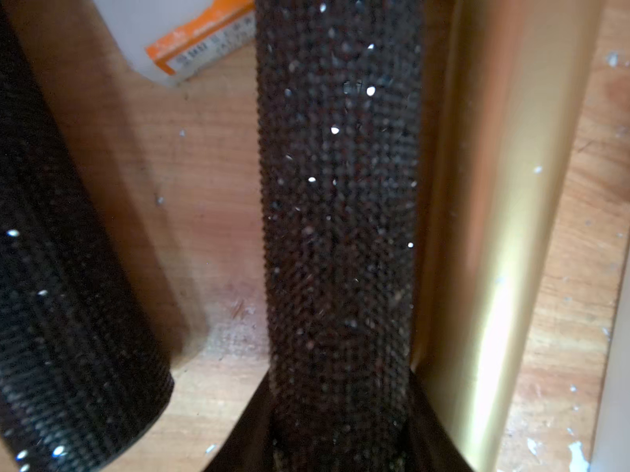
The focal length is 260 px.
Input: Quick check: how far is the gold microphone seen at (498, 213) from point (25, 66) (metres)? Digits only.
Output: 0.145
Input: How far is point (77, 296) from where the picture was taken (metres)? Digits only.
Output: 0.081
Input: what is distance of point (25, 66) to the camera
(in metres) Digits only.
Output: 0.084
Input: Can you tell me which is farther away, point (629, 185) or the gold microphone seen at (498, 213)?
Output: point (629, 185)
Input: what depth is point (44, 453) at
(in metres) Digits only.
Output: 0.080
Input: Range to point (110, 315) (metres)? Digits only.
Output: 0.087
Input: Find the distance between point (178, 17) and the camera. (in metres) Digits only.
Output: 0.075
